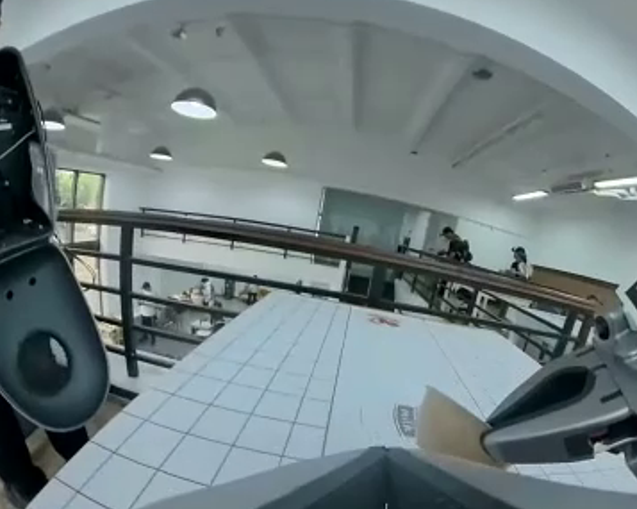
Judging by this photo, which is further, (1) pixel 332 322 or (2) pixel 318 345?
(1) pixel 332 322

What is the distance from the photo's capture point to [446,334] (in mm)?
900

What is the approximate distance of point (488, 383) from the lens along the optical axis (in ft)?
1.78

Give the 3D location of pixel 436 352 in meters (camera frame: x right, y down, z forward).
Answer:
(0.346, 0.287, 0.714)

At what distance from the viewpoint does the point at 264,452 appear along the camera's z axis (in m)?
0.30

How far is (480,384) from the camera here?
0.54 meters

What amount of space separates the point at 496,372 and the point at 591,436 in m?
0.69

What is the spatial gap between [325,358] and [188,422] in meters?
0.34

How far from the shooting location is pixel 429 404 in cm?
17.9

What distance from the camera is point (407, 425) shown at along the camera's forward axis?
0.38 m

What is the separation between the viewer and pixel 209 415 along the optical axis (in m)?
0.36

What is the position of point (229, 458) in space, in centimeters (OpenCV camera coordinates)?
(-12.8, 24.8, 28.6)

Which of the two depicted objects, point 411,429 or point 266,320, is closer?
point 411,429

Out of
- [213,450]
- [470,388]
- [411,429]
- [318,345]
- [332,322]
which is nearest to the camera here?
[213,450]

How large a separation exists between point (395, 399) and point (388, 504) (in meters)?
0.44

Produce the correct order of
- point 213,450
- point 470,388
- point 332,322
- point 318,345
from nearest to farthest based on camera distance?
point 213,450
point 470,388
point 318,345
point 332,322

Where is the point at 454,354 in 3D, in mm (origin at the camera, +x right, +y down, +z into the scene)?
(410, 298, 714)

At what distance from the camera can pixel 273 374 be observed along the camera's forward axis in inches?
19.96

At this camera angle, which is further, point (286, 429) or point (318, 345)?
point (318, 345)

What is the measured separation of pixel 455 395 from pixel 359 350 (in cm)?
27.5

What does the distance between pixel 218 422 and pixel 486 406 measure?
1.721 ft

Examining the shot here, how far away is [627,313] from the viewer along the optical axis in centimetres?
9.6

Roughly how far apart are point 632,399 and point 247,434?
42.2 centimetres
